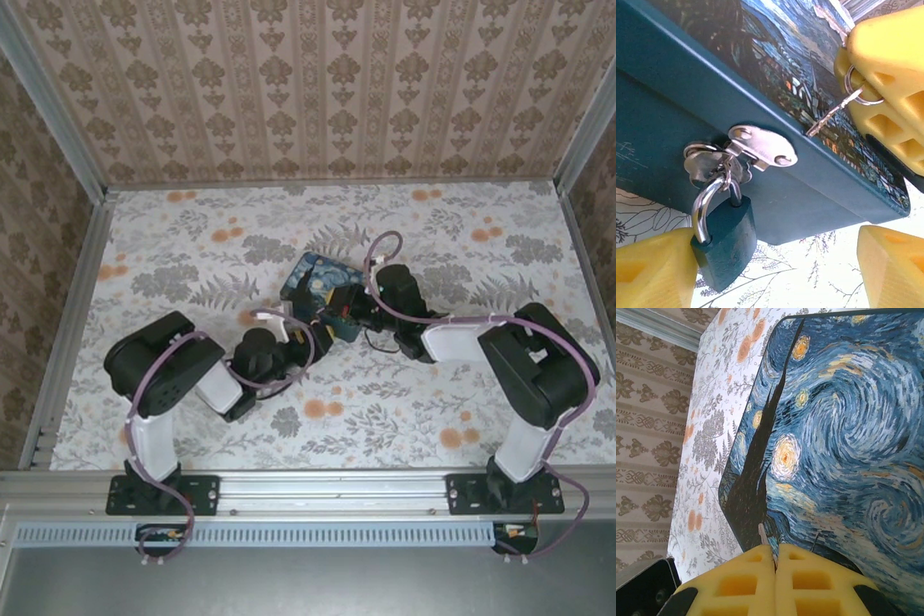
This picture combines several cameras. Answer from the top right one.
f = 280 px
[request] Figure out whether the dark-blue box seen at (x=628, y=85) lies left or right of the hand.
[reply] Left
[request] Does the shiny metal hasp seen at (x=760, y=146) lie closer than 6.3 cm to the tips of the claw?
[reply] Yep
